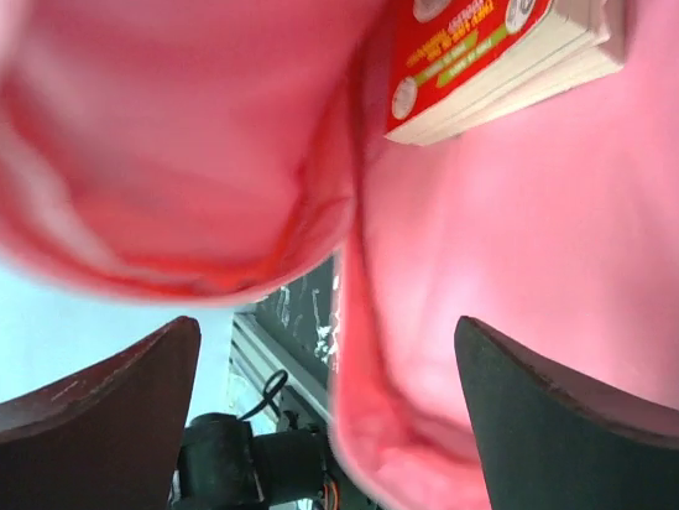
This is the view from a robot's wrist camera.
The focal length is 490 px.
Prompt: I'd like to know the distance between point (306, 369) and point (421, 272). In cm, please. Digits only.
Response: 26.6

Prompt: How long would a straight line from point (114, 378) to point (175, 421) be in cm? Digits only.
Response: 3.3

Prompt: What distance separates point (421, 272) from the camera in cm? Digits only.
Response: 29.6

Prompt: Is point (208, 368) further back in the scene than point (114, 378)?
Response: yes

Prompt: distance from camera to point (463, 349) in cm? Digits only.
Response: 13.5

